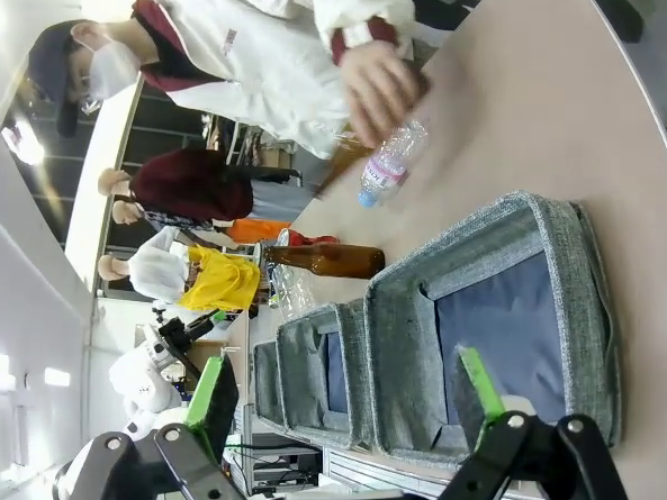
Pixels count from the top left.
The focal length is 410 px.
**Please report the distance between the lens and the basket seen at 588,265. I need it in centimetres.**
roughly 28 centimetres

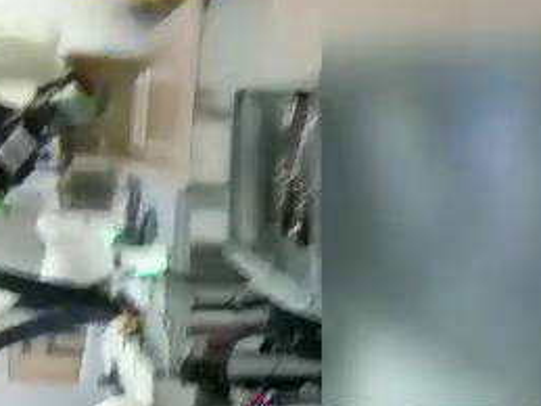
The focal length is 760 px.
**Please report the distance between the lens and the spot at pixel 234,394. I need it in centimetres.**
roughly 249 centimetres

